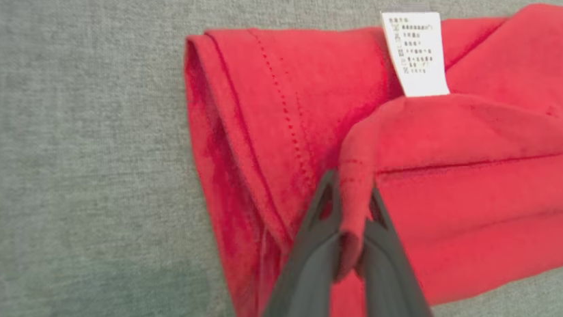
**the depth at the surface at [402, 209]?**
Around 128 millimetres.

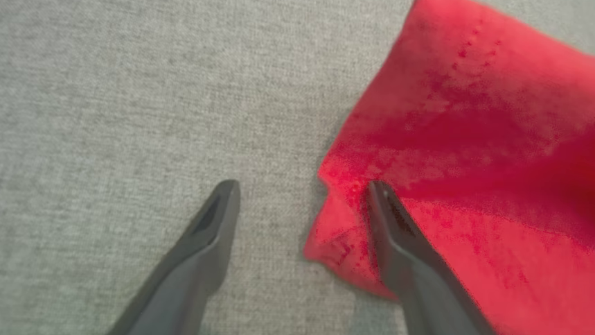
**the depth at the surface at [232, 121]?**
Around 104 millimetres.

